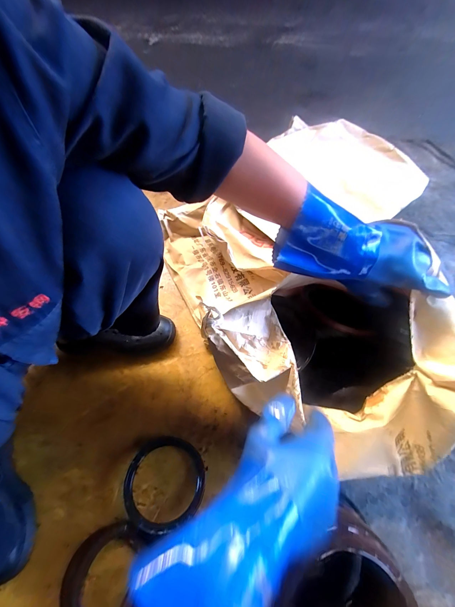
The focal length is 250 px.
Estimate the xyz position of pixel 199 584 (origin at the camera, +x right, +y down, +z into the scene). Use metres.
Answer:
(-0.018, 0.177, 0.157)

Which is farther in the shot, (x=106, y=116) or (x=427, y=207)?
(x=427, y=207)

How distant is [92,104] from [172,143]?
0.230 ft

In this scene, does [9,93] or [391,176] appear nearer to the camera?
[9,93]

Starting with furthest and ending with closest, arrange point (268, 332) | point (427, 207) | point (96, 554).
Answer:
1. point (427, 207)
2. point (96, 554)
3. point (268, 332)

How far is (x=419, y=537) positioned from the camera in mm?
472

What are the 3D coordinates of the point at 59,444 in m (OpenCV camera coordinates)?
(-0.340, 0.286, 0.502)

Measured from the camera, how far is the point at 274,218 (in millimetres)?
321

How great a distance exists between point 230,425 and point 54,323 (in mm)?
412

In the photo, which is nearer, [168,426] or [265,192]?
[265,192]

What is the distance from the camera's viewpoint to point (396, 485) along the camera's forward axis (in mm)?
500

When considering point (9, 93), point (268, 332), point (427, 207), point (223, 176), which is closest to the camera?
point (9, 93)

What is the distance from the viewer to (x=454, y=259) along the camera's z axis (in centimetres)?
73.4

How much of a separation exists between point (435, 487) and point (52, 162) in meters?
0.781

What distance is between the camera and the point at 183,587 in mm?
155

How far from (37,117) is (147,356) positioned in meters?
0.491

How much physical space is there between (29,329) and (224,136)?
25.6cm

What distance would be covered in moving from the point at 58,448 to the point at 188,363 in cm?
30.3

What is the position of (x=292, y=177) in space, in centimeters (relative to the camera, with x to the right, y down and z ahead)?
(7.6, -14.8, 28.9)

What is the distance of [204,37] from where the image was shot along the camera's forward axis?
4.682 feet

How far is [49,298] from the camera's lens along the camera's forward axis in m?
0.211

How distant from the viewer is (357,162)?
0.854m

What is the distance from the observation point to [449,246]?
29.71 inches
